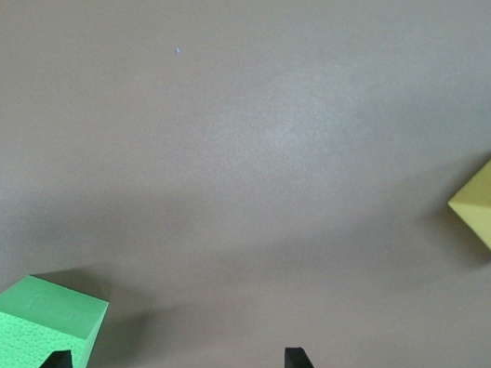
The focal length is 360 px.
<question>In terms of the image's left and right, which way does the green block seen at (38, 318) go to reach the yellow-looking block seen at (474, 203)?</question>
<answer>Right</answer>
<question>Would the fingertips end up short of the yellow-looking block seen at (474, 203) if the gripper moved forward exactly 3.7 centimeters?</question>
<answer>Yes</answer>
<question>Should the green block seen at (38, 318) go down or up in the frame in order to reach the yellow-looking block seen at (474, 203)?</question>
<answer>Up</answer>
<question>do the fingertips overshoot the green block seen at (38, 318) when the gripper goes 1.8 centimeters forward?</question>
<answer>No</answer>
